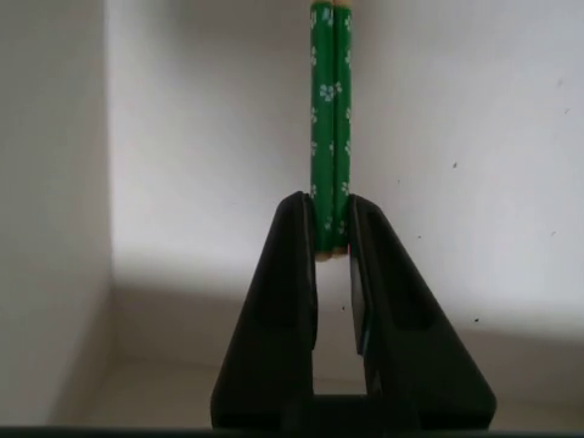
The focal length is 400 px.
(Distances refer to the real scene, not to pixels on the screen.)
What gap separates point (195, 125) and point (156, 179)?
37mm

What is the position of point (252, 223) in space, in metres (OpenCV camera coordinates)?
(-0.021, 0.002, 0.218)

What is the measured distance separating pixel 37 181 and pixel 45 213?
0.051 feet

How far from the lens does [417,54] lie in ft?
0.591

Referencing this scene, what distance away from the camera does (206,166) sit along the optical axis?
0.678ft

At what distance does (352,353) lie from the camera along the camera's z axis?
0.799 ft

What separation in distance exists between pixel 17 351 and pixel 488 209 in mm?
234

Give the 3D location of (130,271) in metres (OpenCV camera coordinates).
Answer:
(-0.094, 0.031, 0.233)

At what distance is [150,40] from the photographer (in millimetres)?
185

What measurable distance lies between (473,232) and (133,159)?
0.187 meters

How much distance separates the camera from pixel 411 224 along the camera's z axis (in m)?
0.215

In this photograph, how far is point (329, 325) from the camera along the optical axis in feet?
0.775

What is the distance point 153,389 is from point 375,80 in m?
0.215

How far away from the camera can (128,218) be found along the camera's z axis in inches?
8.68

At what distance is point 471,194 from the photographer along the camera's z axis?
207 millimetres

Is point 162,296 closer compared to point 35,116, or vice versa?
point 35,116

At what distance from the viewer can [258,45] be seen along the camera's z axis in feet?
0.597

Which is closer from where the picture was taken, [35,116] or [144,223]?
[35,116]

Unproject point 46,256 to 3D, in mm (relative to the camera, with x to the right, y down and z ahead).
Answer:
(-110, 17, 179)

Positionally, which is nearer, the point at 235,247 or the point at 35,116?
the point at 35,116

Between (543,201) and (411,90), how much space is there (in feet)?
0.309
